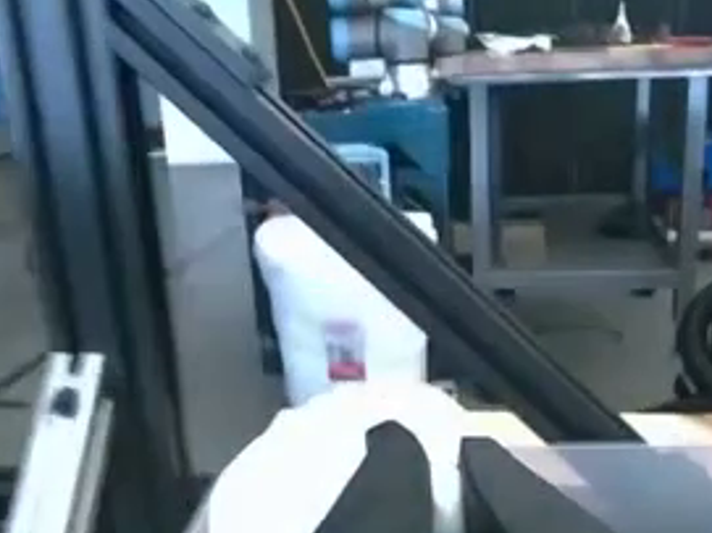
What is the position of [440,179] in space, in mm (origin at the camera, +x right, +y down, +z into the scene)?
(228, -230, 2306)

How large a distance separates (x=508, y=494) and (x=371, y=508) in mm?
15

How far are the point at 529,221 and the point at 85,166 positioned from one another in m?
2.756

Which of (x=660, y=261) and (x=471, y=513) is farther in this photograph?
(x=660, y=261)

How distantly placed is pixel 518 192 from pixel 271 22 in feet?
5.971

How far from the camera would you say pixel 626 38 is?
7.717 ft

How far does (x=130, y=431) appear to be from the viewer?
1.010ft

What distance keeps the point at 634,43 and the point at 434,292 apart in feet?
7.323

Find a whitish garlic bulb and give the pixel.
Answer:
(329, 473)

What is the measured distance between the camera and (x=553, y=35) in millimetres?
2462

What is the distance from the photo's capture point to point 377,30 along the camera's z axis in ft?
7.608

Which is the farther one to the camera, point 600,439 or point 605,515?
point 600,439

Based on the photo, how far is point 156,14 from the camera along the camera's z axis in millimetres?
264

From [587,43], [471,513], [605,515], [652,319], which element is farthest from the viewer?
[652,319]

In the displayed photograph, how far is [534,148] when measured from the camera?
314.2 cm

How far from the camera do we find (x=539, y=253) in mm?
2592

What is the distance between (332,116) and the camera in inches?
93.96

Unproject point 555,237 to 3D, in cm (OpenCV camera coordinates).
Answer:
(64.9, -9.1, 276.2)
